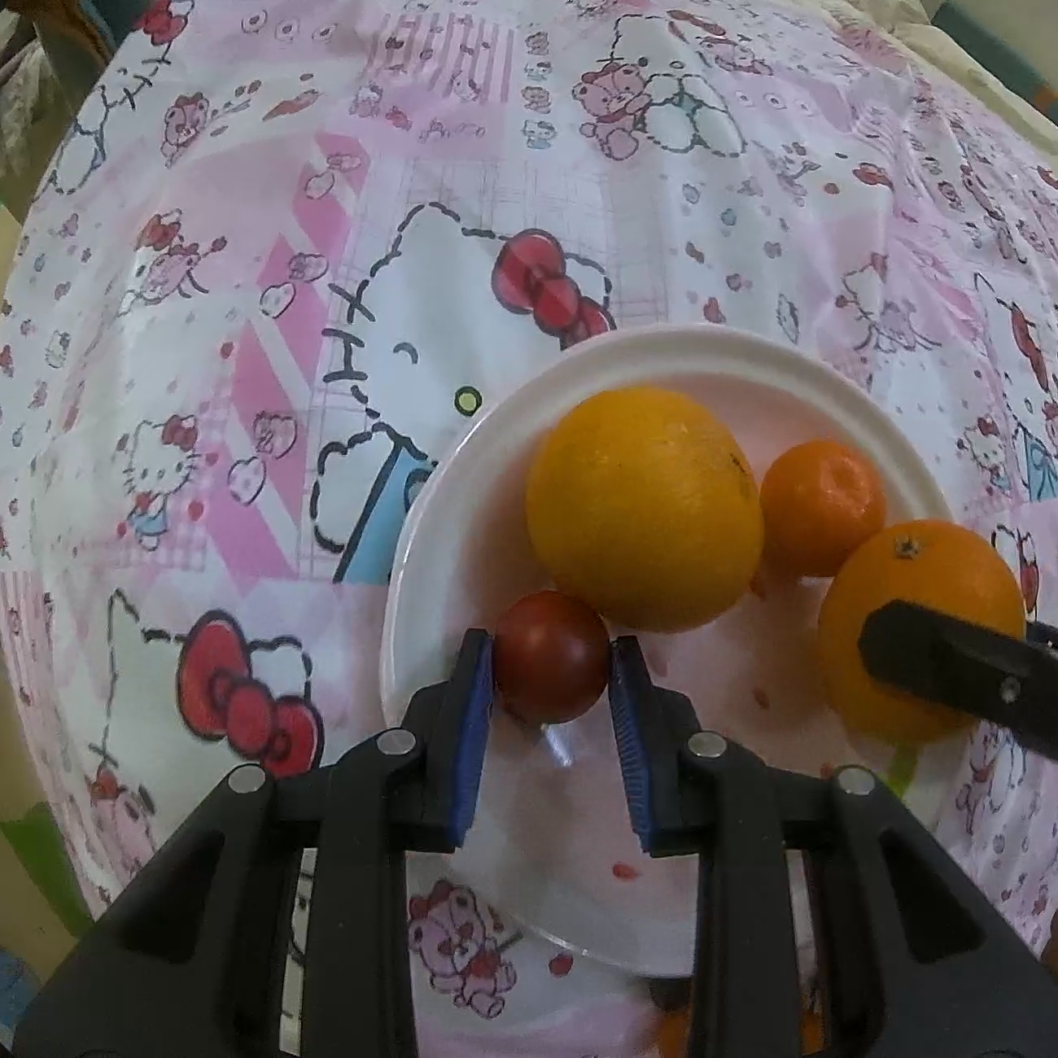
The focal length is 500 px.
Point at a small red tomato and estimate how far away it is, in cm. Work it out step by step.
Position in the image: (553, 644)
Edge pixels: (551, 591), (551, 723)
Apparent span = 723 - 591 = 132 px
Real span ≈ 3.2 cm
Depth = focal length × real span / apparent span = 500 × 3.2 / 132 = 12.1 cm
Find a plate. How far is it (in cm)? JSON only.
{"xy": [553, 850], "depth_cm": 11.4}
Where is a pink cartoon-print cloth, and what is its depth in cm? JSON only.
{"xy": [308, 233], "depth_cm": 13.3}
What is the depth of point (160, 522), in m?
0.10
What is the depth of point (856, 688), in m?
0.10
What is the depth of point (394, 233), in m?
0.15
